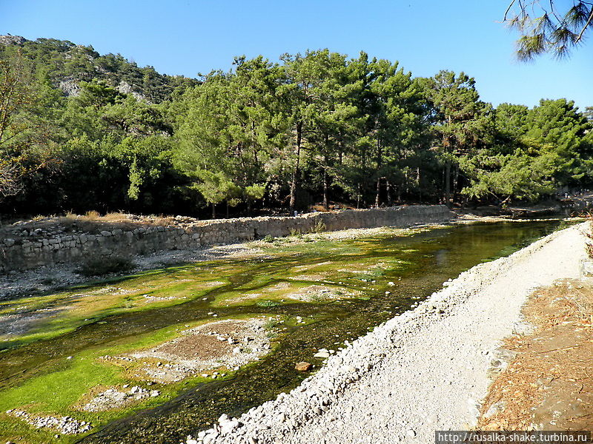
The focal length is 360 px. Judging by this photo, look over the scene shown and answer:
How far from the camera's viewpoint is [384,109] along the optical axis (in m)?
31.2

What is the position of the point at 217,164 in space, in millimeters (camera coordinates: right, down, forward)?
(-4820, -3507, 21734)

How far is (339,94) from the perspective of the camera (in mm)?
25734

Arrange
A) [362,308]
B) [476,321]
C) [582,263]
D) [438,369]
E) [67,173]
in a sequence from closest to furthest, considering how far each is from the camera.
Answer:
[438,369] < [476,321] < [362,308] < [582,263] < [67,173]

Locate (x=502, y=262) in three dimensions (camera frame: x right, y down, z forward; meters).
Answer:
(7.21, 1.41, 12.44)

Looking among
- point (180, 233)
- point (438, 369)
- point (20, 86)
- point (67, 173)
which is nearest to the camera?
point (438, 369)

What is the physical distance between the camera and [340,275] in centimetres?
1130

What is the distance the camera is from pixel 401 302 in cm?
839

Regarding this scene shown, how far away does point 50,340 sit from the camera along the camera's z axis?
637 centimetres

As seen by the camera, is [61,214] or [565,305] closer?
[565,305]

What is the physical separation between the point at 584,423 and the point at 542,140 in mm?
49461

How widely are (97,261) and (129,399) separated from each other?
29.6ft

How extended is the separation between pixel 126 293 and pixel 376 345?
710 centimetres

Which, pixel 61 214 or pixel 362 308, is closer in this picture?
pixel 362 308

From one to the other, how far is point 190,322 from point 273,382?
9.75ft

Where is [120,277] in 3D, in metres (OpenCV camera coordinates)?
(-5.74, 1.80, 11.62)

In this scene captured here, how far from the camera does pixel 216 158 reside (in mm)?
21641

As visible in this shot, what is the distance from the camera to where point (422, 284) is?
10148mm

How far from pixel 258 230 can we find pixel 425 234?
1120 cm

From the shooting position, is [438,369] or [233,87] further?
[233,87]

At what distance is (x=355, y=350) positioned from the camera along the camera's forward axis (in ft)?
17.9

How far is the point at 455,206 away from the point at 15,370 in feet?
137

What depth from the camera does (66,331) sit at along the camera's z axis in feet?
22.3
